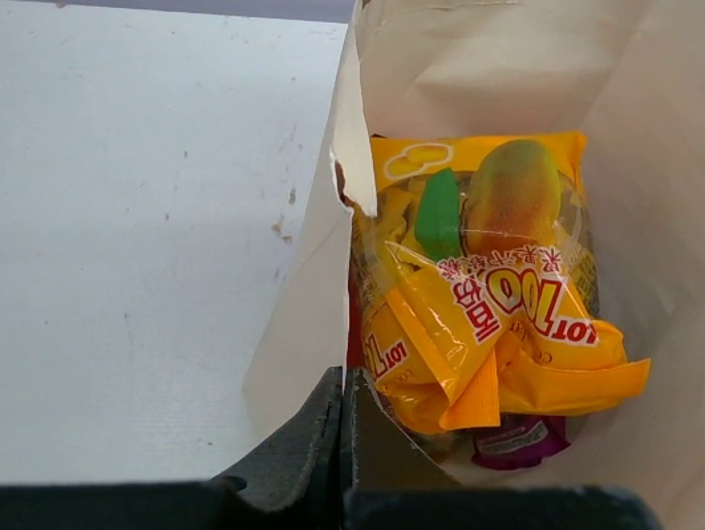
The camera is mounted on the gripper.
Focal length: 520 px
Question: Can you see whether the spot at (660,413) or the spot at (337,409) is farther from the camera?
Answer: For the spot at (660,413) versus the spot at (337,409), the deeper object is the spot at (660,413).

Question: Can you measure the spot at (499,41) to the spot at (243,376)?
Answer: Measured point to point, the spot at (499,41) and the spot at (243,376) are 29.3 cm apart.

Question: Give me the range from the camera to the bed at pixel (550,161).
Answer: I don't see a bed.

Question: Give the pixel coordinates of an orange-yellow packet.
Answer: (495,298)

